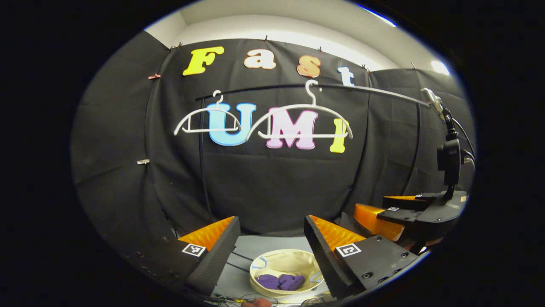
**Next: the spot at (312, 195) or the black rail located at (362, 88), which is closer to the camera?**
the black rail located at (362, 88)

